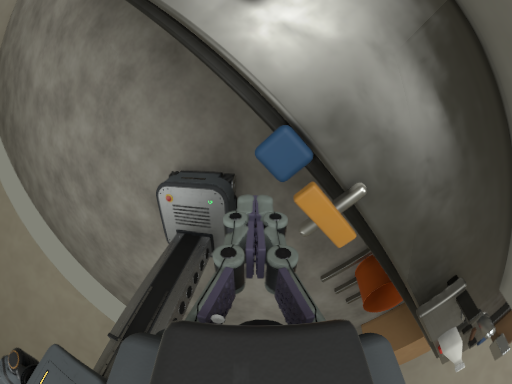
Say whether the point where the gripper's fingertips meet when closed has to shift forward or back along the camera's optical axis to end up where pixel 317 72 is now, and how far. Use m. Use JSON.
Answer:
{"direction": "forward", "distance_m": 0.041}

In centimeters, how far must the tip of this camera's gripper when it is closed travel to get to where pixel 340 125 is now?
14.4

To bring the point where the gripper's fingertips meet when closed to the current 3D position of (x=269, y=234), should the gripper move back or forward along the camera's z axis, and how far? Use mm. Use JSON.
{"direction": "back", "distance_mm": 33}

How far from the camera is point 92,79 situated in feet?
3.210

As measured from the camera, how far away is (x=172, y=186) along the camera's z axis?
963 mm

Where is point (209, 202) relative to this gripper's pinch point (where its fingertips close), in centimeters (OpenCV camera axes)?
(-22.4, 3.2, 83.0)

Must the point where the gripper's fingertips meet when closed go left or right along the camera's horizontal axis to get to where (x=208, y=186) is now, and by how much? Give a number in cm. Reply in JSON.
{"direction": "left", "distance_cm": 22.2}

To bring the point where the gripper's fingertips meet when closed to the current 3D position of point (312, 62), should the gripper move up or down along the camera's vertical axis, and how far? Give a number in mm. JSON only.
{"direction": "up", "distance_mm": 153}

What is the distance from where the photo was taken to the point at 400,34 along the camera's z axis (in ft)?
0.460

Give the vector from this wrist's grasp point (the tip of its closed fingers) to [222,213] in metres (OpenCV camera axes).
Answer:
(-0.164, 0.086, 0.850)

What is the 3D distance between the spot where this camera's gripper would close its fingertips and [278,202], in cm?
107.3

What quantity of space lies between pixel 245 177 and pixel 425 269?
3.266 ft

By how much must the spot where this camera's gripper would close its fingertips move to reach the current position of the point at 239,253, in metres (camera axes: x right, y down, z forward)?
(-0.007, 0.009, -0.048)

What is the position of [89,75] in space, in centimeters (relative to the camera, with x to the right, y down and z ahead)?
(-122.2, -85.5, 96.5)

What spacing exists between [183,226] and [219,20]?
40.72 inches

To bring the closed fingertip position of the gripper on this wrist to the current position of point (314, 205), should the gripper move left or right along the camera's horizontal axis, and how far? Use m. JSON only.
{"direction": "right", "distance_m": 0.052}

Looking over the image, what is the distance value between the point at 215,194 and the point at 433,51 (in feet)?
3.039

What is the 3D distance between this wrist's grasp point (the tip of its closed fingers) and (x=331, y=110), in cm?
14.5

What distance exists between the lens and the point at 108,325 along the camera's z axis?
104.71 inches

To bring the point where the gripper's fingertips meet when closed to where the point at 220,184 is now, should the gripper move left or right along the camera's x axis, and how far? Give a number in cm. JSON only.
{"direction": "left", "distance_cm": 17.1}
